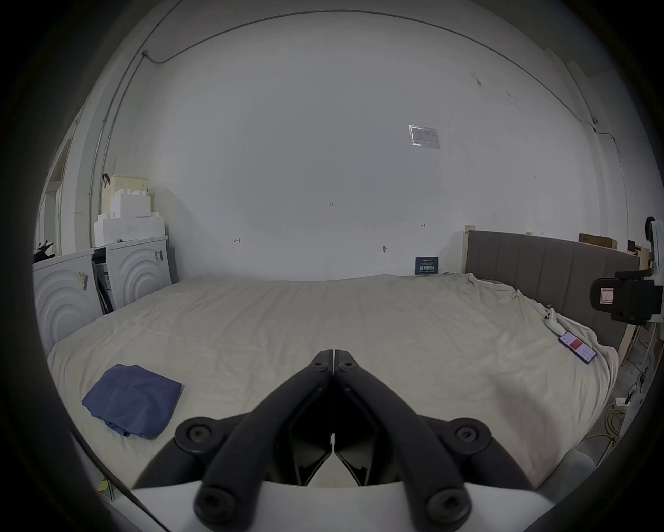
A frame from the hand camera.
What's the distance between the spot at <448, 291> and the spot at <280, 213>? In m, please. No need to be exact. Tell me briefly.
Around 1.06 metres.
I'd like the distance from the camera to the spot at <312, 255>. In m, please. No need to be exact. Tell me briefly.
Around 1.24 metres.
Estimate the distance from the camera to the spot at <165, 269>. In m, please. No need to be exact. Answer in a sentence.
The spot at <165, 269> sits about 1.10 metres away.
Give an estimate of the distance between the spot at <312, 255> and the spot at <165, 269>. In m, please. No need to be exact. Answer in a sentence.
They're about 1.12 metres apart.
Which of the spot at <280, 213> or the spot at <259, 395> is the shorter distance from the camera? Tell me briefly.
The spot at <259, 395>, it seems.
For this image, determine the depth of the spot at <282, 267>. In m, please. No need to be exact. Answer in a sentence.
That's 1.26 metres.
Where along the depth axis is the spot at <365, 339>, counting from the camera? In m, please. No need to be exact. Tell me briefly.
Looks like 0.53 metres.
